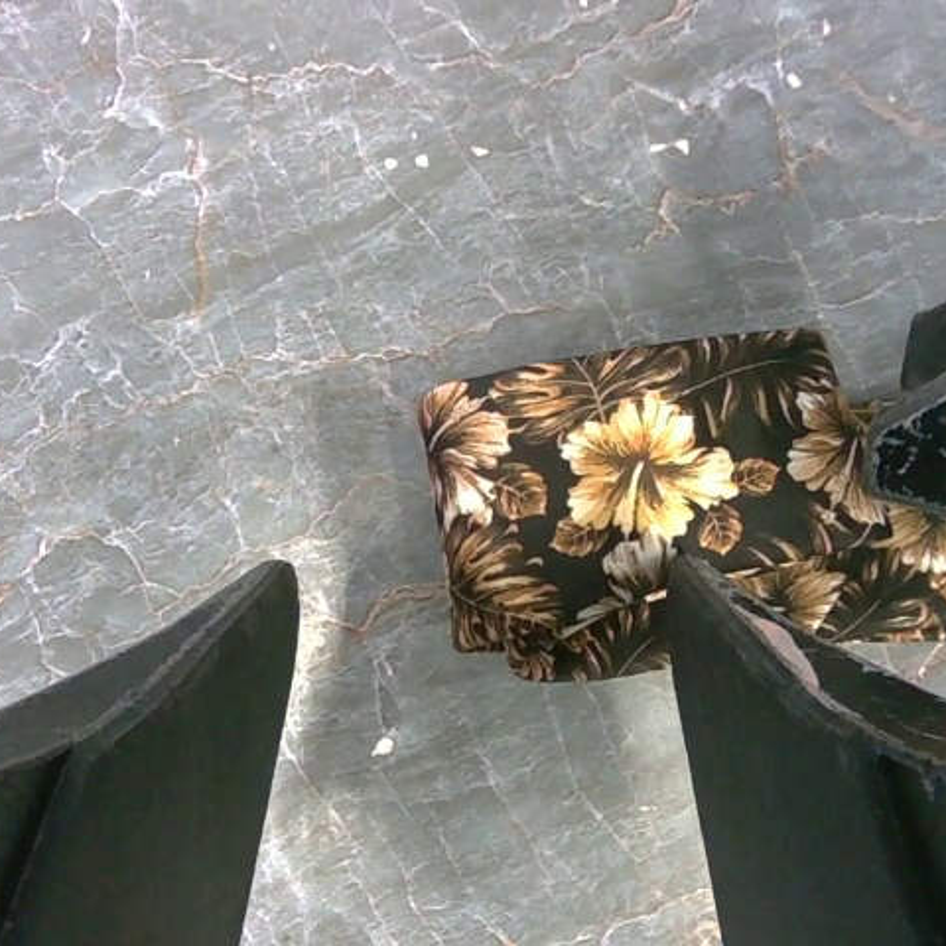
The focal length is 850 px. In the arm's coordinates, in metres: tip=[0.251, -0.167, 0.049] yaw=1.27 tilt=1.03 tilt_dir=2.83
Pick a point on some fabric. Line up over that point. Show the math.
Fabric: pixel (631, 458)
Where the gripper would land: (479, 581)
Error right in the picture ≈ 0.026 m
Error up in the picture ≈ 0.021 m
Picture right, in the arm's axes = (cos(yaw), sin(yaw)) = (cos(1.27), sin(1.27)) = (0.296, 0.955)
Picture up, in the arm's axes = (-sin(yaw), cos(yaw)) = (-0.955, 0.296)
Move = error right × picture right + error up × picture up = 0.026 × (0.296, 0.955) + 0.021 × (-0.955, 0.296) = (-0.012, 0.031) m
Goal = tip + move = (0.251, -0.167) + (-0.012, 0.031) = (0.239, -0.136) m
Length of the move = √((-0.012)² + 0.031²) = 0.033 m
Lined up already (within 0.02 m)? 0.033 ≥ 0.02, so no
